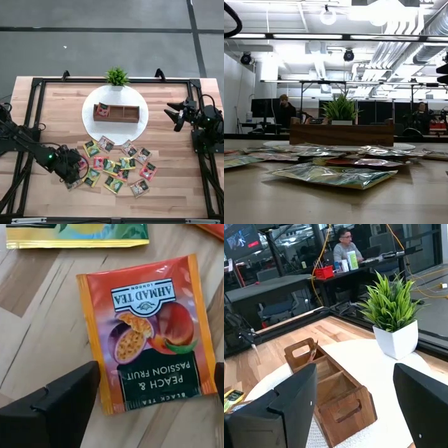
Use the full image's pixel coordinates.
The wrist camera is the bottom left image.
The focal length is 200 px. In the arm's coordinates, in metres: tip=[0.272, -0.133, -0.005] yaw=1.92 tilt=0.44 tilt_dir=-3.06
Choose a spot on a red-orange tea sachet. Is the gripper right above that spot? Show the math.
Red-orange tea sachet: at (150, 333)
Spot straight below the gripper: (160, 372)
Offset right in the image ≈ -0.006 m
Offset up in the image ≈ 0.021 m
Image right, in the arm's axes = (cos(yaw), sin(yaw)) = (cos(1.92), sin(1.92)) = (-0.342, 0.940)
Image up, in the arm's axes = (-sin(yaw), cos(yaw)) = (-0.940, -0.342)
Move = offset right × image right + offset up × image up = -0.006 × (-0.342, 0.940) + 0.021 × (-0.940, -0.342) = (-0.018, -0.013) m
Goal = tip + move = (0.272, -0.133) + (-0.018, -0.013) = (0.254, -0.146) m
Distance to move = √((-0.018)² + (-0.013)²) = 0.022 m
Lined up (within 0.02 m)? 0.022 ≥ 0.02, so no
